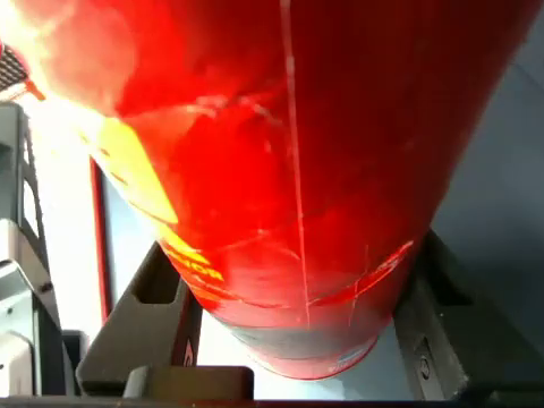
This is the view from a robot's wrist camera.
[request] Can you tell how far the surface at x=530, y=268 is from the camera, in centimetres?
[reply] The depth is 19.2 cm.
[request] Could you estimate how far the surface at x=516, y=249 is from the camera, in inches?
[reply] The camera is 7.7 in from the surface at x=516, y=249.
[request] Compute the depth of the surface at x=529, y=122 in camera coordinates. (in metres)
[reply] That's 0.219 m.
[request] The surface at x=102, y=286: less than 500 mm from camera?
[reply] Yep.
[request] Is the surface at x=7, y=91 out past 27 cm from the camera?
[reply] Yep.
